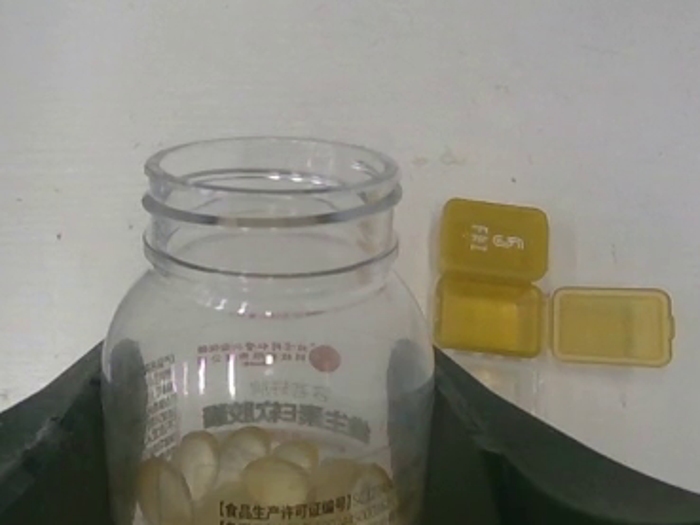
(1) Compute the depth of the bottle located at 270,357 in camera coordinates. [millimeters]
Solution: 94 mm
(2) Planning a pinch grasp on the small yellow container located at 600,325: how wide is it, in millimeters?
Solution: 27 mm
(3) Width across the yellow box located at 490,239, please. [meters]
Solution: 0.027 m
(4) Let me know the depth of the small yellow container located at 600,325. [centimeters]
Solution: 26.8 cm
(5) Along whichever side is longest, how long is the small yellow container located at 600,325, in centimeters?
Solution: 4.2 cm
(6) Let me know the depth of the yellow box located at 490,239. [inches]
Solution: 10.9 in
